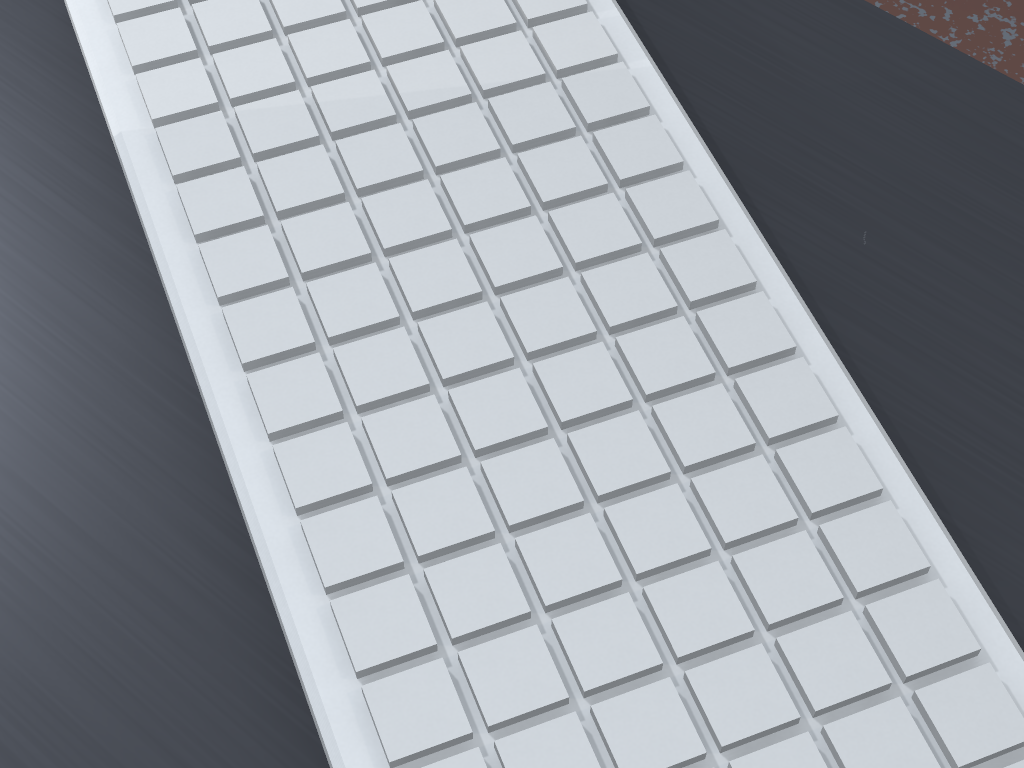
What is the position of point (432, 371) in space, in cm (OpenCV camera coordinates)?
(-1.7, -0.3, 35.3)

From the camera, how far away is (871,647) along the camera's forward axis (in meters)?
0.313

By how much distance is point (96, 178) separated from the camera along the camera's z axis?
40.3cm

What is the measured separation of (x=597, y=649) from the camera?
0.313 meters

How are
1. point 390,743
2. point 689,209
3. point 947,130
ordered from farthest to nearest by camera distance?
point 947,130, point 689,209, point 390,743

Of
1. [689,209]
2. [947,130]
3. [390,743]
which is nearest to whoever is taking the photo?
[390,743]

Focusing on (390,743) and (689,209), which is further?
(689,209)

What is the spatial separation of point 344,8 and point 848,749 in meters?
0.220

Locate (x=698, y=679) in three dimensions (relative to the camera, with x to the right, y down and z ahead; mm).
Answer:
(35, 55, 309)

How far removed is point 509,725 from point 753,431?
0.082 meters

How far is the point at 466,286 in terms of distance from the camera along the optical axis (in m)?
0.363

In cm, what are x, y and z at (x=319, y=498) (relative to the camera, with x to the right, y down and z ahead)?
(-3.8, 2.3, 33.2)

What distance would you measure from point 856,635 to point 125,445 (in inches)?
6.23

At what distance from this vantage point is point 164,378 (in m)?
0.369

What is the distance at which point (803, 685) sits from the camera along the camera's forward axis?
30.9 cm

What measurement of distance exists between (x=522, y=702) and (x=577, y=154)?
138 millimetres

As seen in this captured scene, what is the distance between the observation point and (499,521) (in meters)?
0.332

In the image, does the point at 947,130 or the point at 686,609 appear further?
the point at 947,130

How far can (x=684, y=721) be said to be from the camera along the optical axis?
305 millimetres

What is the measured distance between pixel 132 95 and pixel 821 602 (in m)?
0.204

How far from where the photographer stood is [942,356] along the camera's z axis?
0.374 meters

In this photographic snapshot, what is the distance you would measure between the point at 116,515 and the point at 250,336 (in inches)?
1.84
